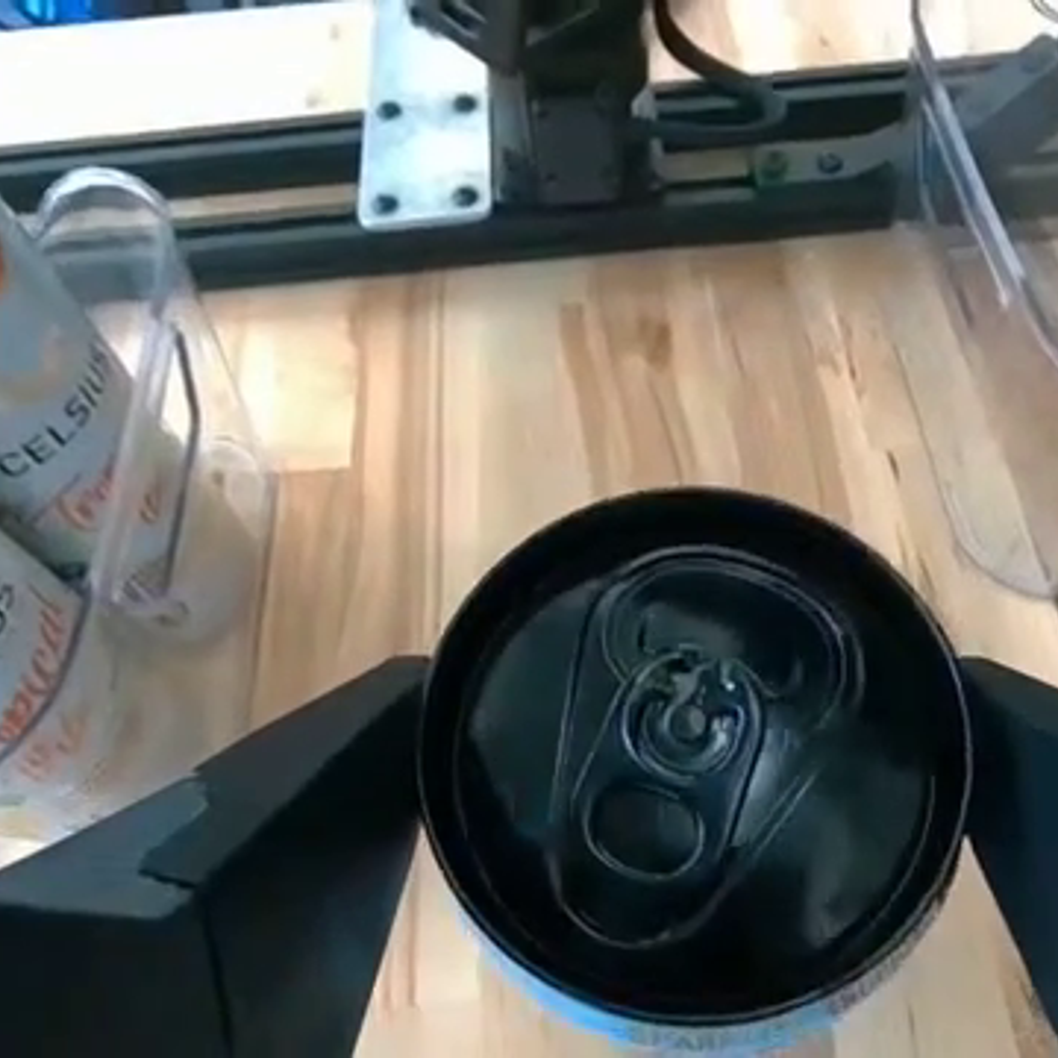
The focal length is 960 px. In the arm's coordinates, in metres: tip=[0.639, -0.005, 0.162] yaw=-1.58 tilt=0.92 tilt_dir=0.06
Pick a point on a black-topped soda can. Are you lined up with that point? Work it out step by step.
Black-topped soda can: at (697, 733)
Going straight down, the gripper lands at: (702, 702)
Offset right in the image ≈ -0.001 m
Offset up in the image ≈ -0.009 m
Image right, in the arm's axes = (cos(yaw), sin(yaw)) = (cos(-1.58), sin(-1.58)) = (-0.009, -1.000)
Image up, in the arm's axes = (-sin(yaw), cos(yaw)) = (1.000, -0.009)
Move = offset right * image right + offset up * image up = -0.001 * (-0.009, -1.000) + (-0.009) * (1.000, -0.009) = (-0.009, 0.001) m
New position = tip + move = (0.639, -0.005) + (-0.009, 0.001) = (0.630, -0.004) m
Distance to move = sqrt((-0.009)^2 + 0.001^2) = 0.009 m
Lined up (within 0.02 m)? 0.009 < 0.02, so yes
